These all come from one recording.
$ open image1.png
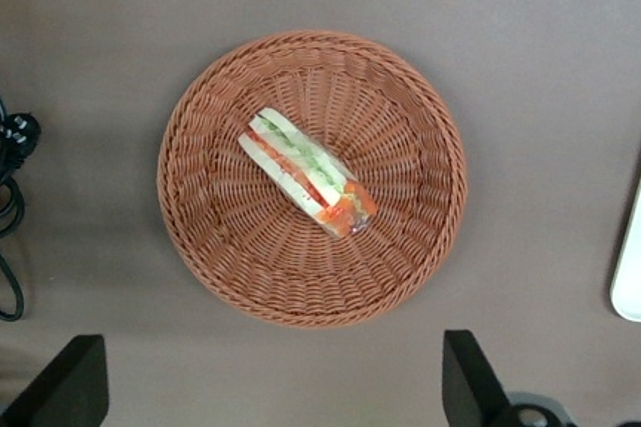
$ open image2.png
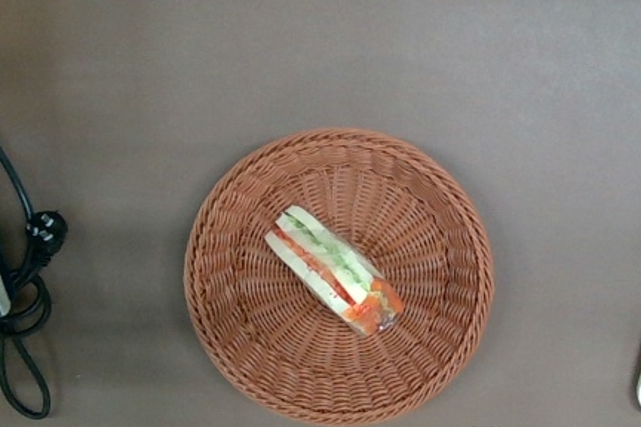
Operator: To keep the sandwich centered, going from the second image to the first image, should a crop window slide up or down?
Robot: Up
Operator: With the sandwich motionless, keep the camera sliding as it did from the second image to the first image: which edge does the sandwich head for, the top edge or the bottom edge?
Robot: The top edge
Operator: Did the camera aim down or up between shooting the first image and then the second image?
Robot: Up
